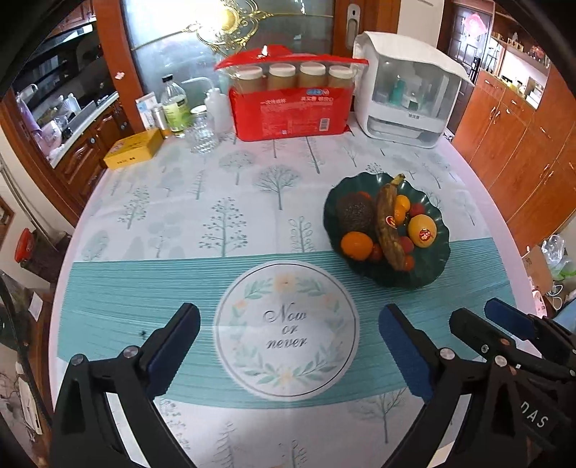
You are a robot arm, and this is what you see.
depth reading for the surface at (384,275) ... 30.9 centimeters.
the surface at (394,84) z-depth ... 38.0 centimeters.
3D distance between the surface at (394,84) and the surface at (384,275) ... 44.7 centimeters.
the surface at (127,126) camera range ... 134.2 centimeters.
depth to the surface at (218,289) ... 31.8 centimeters.
